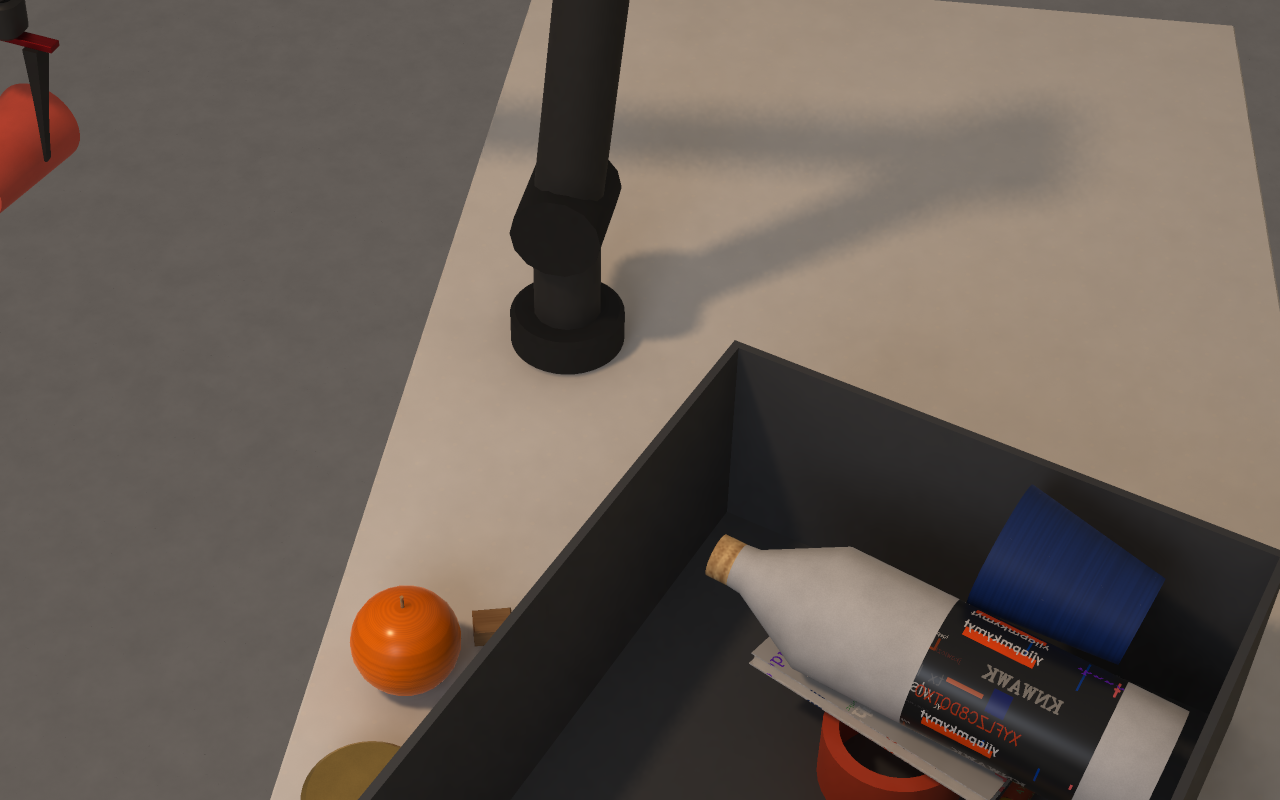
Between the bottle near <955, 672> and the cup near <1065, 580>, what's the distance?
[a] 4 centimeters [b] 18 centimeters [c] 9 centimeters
[c]
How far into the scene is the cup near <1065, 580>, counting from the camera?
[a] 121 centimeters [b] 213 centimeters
[a]
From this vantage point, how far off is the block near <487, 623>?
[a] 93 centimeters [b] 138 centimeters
[b]
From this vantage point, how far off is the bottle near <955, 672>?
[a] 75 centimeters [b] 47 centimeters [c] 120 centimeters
[c]
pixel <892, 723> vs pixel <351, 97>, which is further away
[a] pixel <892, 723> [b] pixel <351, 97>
[b]
